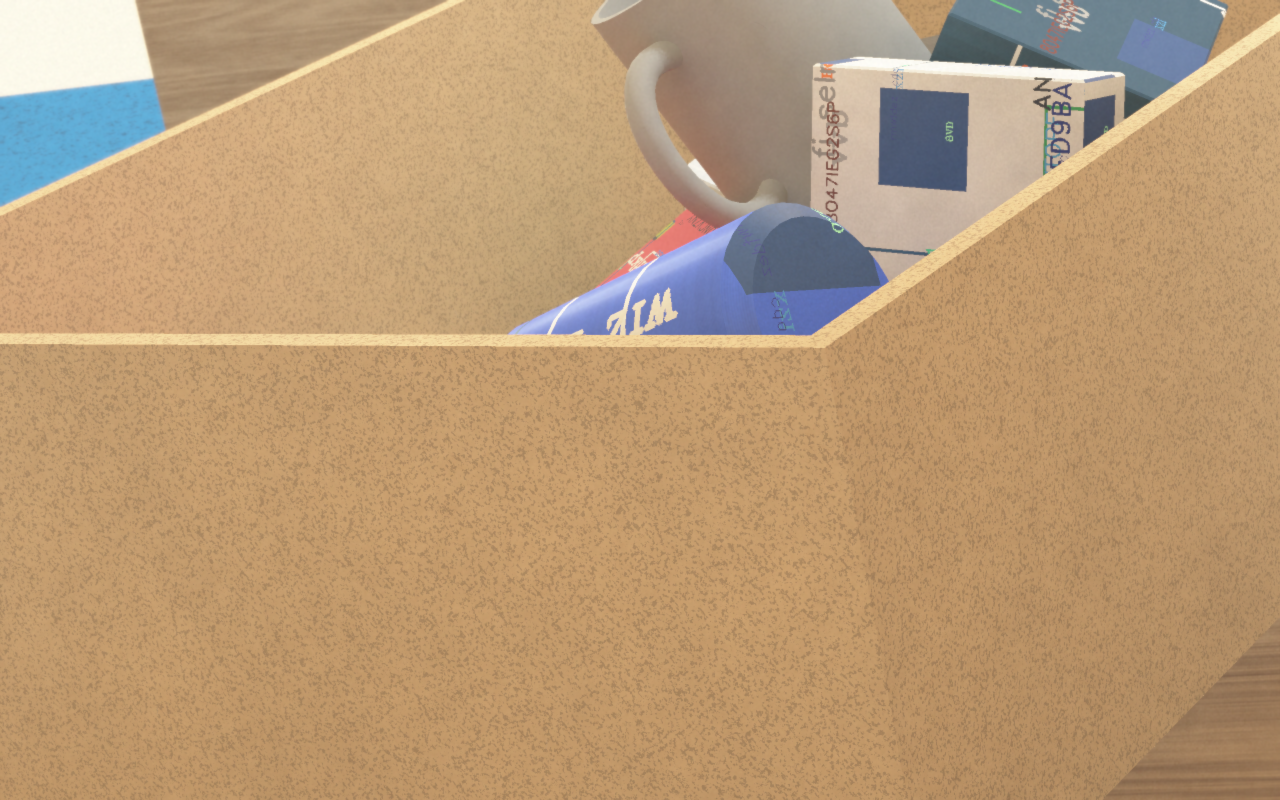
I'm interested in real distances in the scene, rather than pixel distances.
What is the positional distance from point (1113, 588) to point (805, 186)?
20.4 cm

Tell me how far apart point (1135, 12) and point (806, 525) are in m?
0.315

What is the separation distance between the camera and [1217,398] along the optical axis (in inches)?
40.90

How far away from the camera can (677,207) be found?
1506 millimetres

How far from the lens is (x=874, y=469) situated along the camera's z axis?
87.3cm

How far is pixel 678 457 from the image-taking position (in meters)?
0.889

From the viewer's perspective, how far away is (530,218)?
4.648 feet

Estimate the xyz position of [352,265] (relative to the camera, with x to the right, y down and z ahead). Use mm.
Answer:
(-108, -51, 1322)

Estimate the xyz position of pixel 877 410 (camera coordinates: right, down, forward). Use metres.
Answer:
(0.059, 0.003, 0.874)

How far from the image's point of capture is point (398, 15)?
387.5 cm

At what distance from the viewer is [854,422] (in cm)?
86.4

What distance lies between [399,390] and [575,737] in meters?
0.105

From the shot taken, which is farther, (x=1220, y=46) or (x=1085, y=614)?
(x=1220, y=46)

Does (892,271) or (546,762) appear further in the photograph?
(892,271)

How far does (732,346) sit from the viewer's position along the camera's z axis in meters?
0.868

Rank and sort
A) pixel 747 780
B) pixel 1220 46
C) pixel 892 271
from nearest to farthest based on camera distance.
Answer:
pixel 747 780, pixel 892 271, pixel 1220 46

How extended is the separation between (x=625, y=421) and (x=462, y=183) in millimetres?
498

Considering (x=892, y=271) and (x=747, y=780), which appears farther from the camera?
(x=892, y=271)

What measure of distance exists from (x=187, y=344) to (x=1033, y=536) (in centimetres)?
23.8

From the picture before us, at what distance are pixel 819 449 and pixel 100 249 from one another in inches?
16.49

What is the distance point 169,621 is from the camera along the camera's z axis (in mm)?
1010

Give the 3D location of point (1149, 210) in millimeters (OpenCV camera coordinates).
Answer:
(145, -54, 999)

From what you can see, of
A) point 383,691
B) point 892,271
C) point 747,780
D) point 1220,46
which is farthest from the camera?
point 1220,46
